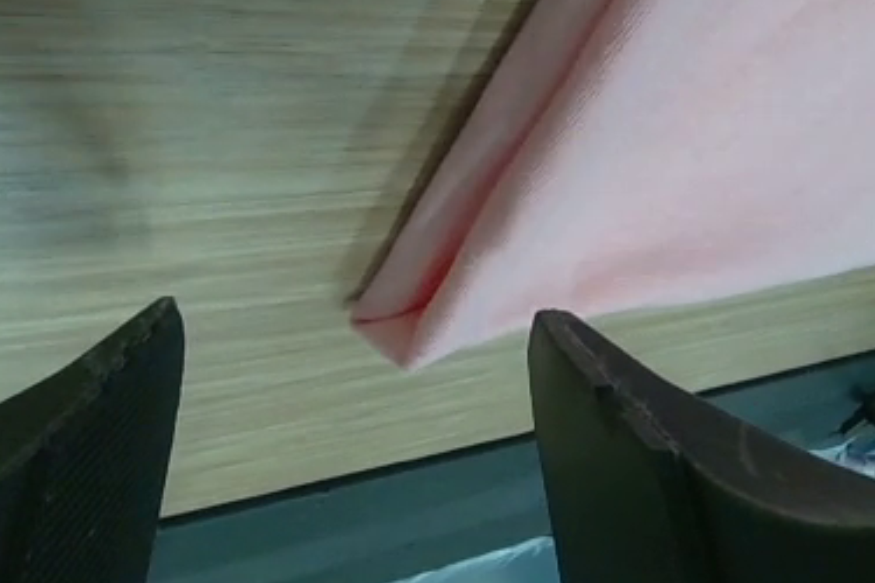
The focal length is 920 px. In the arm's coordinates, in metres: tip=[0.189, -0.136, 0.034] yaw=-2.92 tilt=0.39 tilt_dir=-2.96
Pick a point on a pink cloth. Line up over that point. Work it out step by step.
Pink cloth: at (824, 47)
Where the gripper would land: (304, 197)
Offset right in the image ~ 0.104 m
Offset up in the image ~ 0.009 m
Image right, in the arm's axes = (cos(yaw), sin(yaw)) = (cos(-2.92), sin(-2.92)) = (-0.976, -0.220)
Image up, in the arm's axes = (-sin(yaw), cos(yaw)) = (0.220, -0.976)
Move = offset right * image right + offset up * image up = 0.104 * (-0.976, -0.220) + 0.009 * (0.220, -0.976) = (-0.100, -0.032) m
New position = tip + move = (0.189, -0.136) + (-0.100, -0.032) = (0.089, -0.168) m
Length of the move = sqrt((-0.100)**2 + (-0.032)**2) = 0.105 m
Lined up before the move (within 0.02 m)? 0.105 >= 0.02, so no
